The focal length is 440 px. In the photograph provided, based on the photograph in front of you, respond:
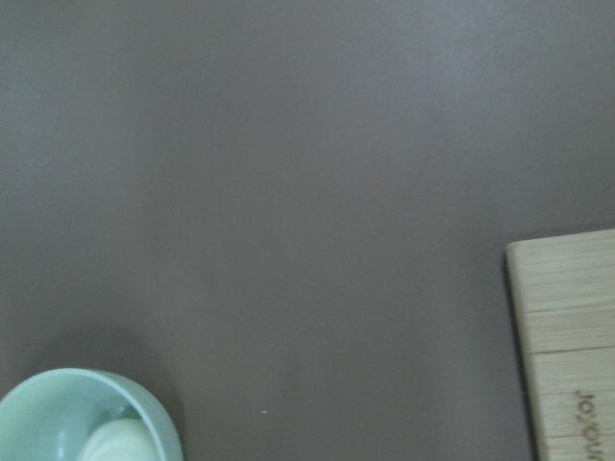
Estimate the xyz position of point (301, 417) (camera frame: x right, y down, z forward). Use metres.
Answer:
(-0.005, 0.122, 0.287)

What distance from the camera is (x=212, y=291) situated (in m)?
0.311

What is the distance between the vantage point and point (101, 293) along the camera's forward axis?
12.93 inches

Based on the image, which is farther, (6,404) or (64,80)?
(64,80)

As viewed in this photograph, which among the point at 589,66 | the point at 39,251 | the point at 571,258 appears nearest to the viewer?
the point at 571,258

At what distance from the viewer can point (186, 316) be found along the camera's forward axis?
31.2 centimetres

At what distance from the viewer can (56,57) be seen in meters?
0.368

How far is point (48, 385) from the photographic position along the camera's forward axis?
276mm

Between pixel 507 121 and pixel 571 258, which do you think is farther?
pixel 507 121

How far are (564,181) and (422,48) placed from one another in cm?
12.8

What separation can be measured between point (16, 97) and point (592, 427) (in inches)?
18.58

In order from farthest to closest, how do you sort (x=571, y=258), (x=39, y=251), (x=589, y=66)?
(x=39, y=251), (x=589, y=66), (x=571, y=258)

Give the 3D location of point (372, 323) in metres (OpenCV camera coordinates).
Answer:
(0.041, 0.061, 0.286)

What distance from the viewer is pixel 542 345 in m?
0.250

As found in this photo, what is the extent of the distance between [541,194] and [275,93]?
0.628 feet

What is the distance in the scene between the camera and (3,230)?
1.162 feet

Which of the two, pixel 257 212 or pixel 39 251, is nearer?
pixel 257 212

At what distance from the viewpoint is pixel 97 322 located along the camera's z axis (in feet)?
1.069

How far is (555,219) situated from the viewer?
27.3 cm

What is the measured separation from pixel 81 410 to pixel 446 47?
353 millimetres

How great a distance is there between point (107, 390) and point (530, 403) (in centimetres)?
26.7

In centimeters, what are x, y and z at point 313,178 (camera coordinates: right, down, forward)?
(0.3, -3.5, 30.7)

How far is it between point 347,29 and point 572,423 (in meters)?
0.285
